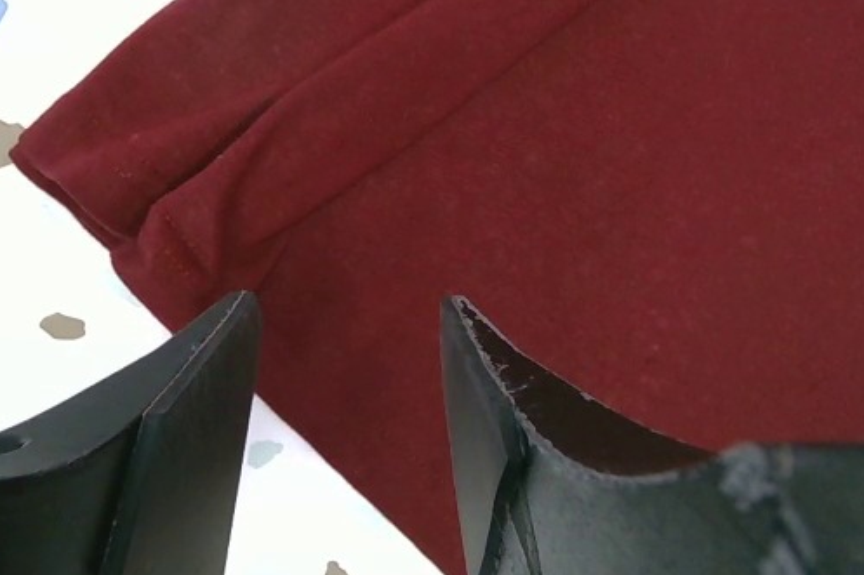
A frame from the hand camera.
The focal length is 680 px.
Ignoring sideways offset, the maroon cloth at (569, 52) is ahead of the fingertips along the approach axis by 9.3 centimetres.
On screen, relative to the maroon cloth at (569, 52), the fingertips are lower.
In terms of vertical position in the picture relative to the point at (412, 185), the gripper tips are further down.
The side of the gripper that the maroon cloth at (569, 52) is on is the right.
